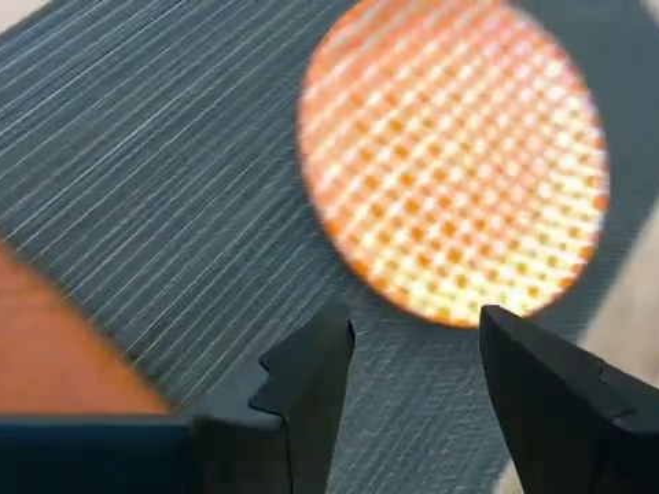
Between pixel (190, 153) and pixel (437, 137), the more distant from the lens is pixel (437, 137).
In this photo, of pixel (621, 380) and pixel (438, 434), the one closer to the camera is pixel (621, 380).
The distance from the camera to pixel (235, 335) is 24.0 cm.
Along the camera's viewing axis, pixel (102, 253) is 22.6 cm out.
Between pixel (102, 253) and pixel (438, 434), the distance is 21.2 cm.
Pixel (275, 231) is at a depth of 25.1 cm.
A string stretched from pixel (190, 153) to pixel (235, 335) would measure 10.0 cm.
